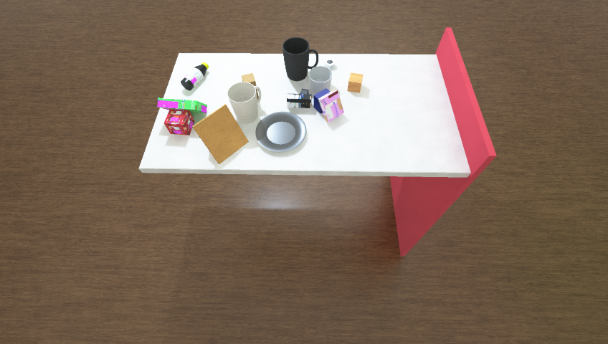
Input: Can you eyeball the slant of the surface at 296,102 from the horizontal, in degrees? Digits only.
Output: 89
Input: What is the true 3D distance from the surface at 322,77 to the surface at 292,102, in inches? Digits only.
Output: 7.3
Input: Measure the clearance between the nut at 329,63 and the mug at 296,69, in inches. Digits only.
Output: 2.0
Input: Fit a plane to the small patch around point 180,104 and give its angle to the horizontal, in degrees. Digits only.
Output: 35
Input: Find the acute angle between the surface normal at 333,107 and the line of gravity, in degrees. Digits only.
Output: 58
